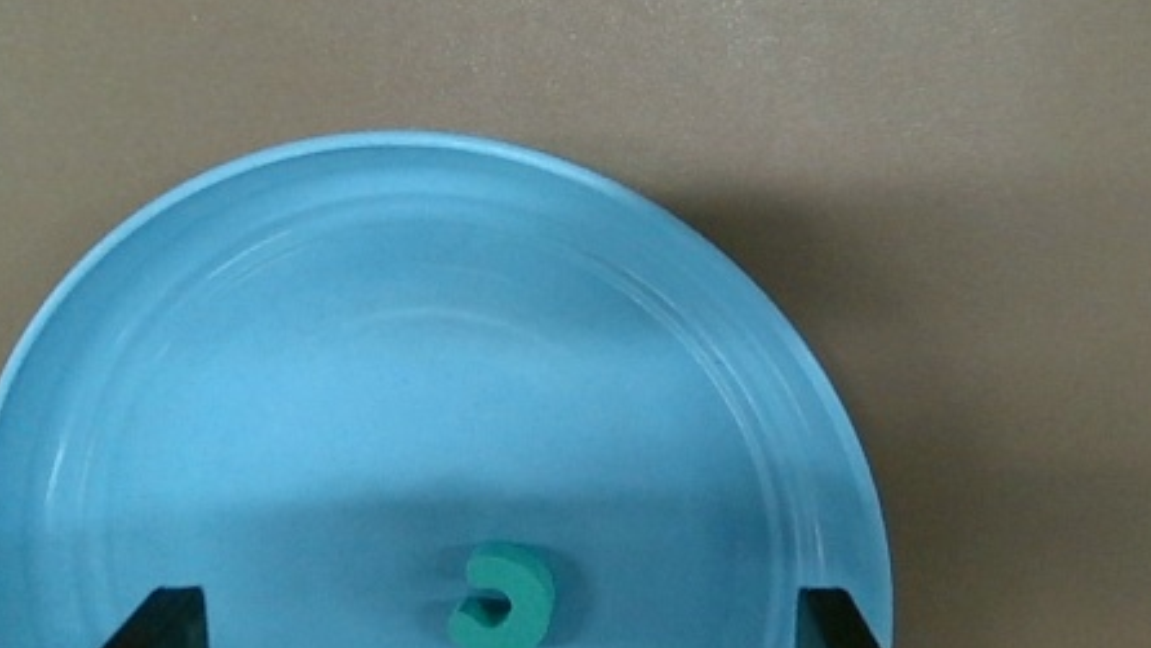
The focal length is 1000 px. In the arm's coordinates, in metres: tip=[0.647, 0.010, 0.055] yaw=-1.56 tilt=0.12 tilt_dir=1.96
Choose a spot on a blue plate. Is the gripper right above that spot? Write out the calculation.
Blue plate: pixel (362, 360)
Going straight down, the gripper lands at: (552, 472)
Offset right in the image ≈ -0.043 m
Offset up in the image ≈ 0.025 m
Image right, in the arm's axes = (cos(yaw), sin(yaw)) = (cos(-1.56), sin(-1.56)) = (0.011, -1.000)
Image up, in the arm's axes = (-sin(yaw), cos(yaw)) = (1.000, 0.011)
Move = offset right * image right + offset up * image up = -0.043 * (0.011, -1.000) + 0.025 * (1.000, 0.011) = (0.025, 0.043) m
Target = tip + move = (0.647, 0.010) + (0.025, 0.043) = (0.672, 0.053) m
Length of the move = sqrt(0.025^2 + 0.043^2) = 0.050 m
Lined up (within 0.02 m)? 0.050 >= 0.02, so no
